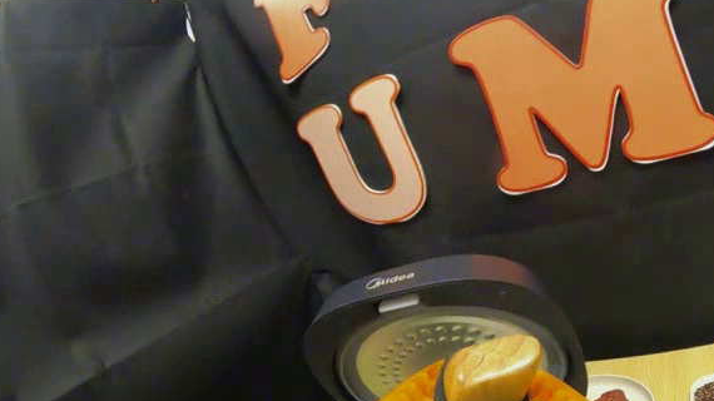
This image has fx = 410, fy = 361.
> Which of pixel (x=679, y=301) and the open cooker lid @ (x=447, y=325) is at the greater distance from the camera?
A) pixel (x=679, y=301)
B) the open cooker lid @ (x=447, y=325)
A
> What distance separates pixel (x=551, y=315) from pixel (x=427, y=397)?
A) 534 mm
B) 310 mm
C) 180 mm
C
> Please report the distance between the lens and pixel (x=168, y=357).
A) 1588 mm
B) 743 mm
C) 3391 mm
B
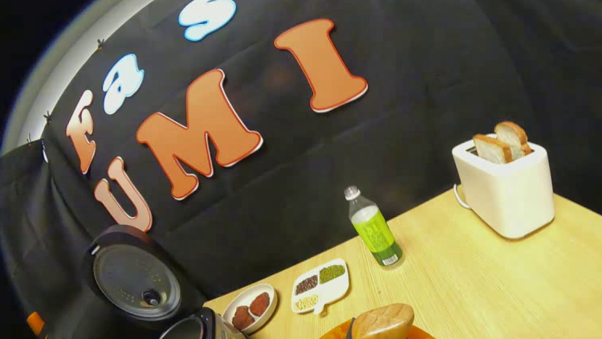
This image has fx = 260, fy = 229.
> Which of pixel (x=384, y=260) and the wooden spoon @ (x=381, y=338) is at the greater distance from the camera?
A) the wooden spoon @ (x=381, y=338)
B) pixel (x=384, y=260)
B
> What distance separates the wooden spoon @ (x=381, y=338) from pixel (x=341, y=166)?
A) 642 mm
B) 319 mm
A
> Please report the distance between the lens and pixel (x=516, y=55).
A) 492 mm
B) 969 mm
A
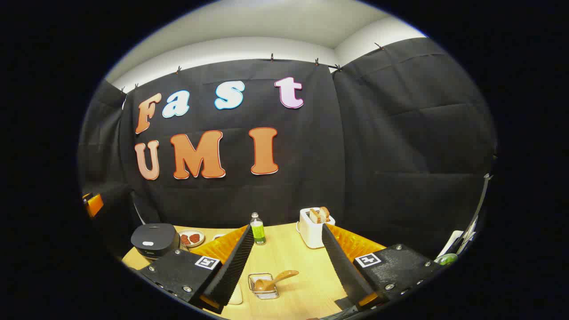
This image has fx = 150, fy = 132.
> Which of the white toaster @ (x=314, y=226) and pixel (x=337, y=174) is at the greater distance from the camera?
A) the white toaster @ (x=314, y=226)
B) pixel (x=337, y=174)
B
> What distance separates the table @ (x=289, y=253) from pixel (x=315, y=109)?
A) 978 mm
B) 134 mm
C) 260 mm
D) 504 mm
A
> Please report the distance between the lens and the green-labelled bottle @ (x=257, y=229).
A) 591 mm
B) 1004 mm
A
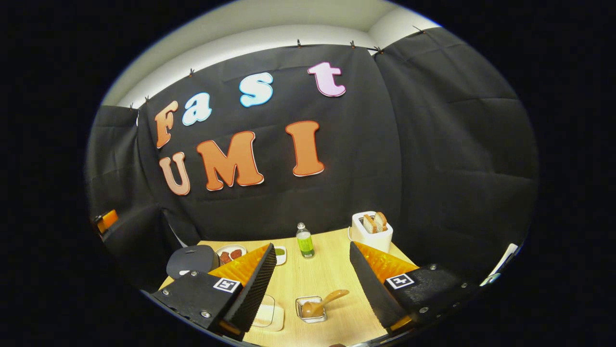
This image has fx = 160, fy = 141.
> Which of the green bottle @ (x=304, y=240) and pixel (x=194, y=237) is at the greater distance from the camera?
A) pixel (x=194, y=237)
B) the green bottle @ (x=304, y=240)
A
> What distance separates pixel (x=403, y=79) from the green bottle @ (x=304, y=240)?
A) 1677 mm
B) 1082 mm
B
> Please report the distance between the lens and the toaster @ (x=371, y=231).
A) 495 mm
B) 962 mm
A
